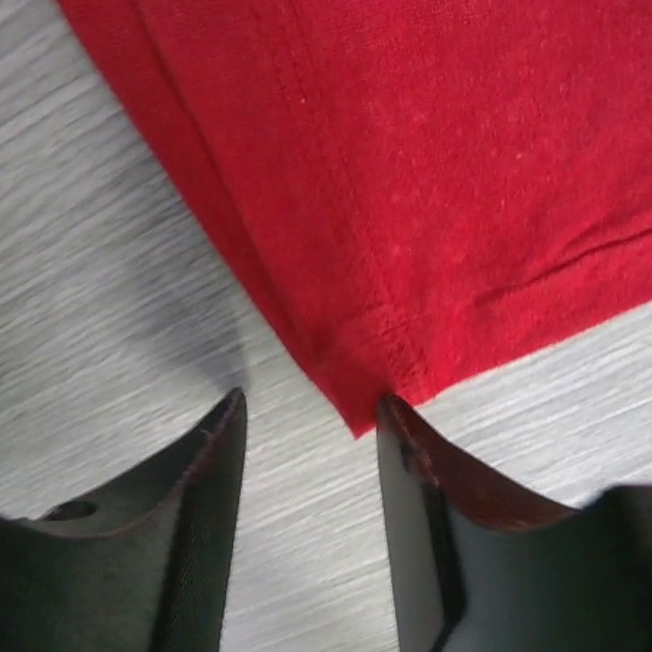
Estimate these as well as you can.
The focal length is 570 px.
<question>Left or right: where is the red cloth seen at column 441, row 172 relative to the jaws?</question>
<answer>Right</answer>
